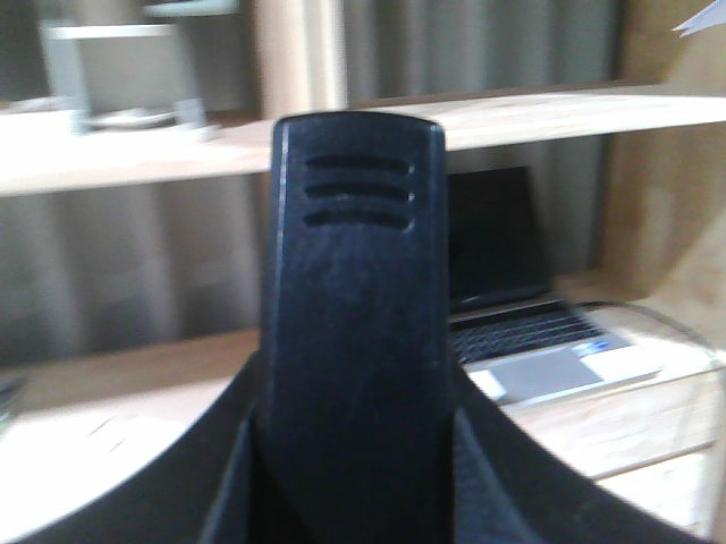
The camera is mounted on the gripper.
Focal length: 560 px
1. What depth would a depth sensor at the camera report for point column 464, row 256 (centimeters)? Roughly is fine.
86
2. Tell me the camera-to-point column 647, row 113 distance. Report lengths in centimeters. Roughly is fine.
57
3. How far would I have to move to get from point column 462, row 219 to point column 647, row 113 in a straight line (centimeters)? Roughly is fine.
32
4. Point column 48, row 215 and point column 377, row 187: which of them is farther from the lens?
point column 48, row 215
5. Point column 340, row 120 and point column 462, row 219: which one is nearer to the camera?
point column 340, row 120
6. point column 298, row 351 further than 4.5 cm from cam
Yes
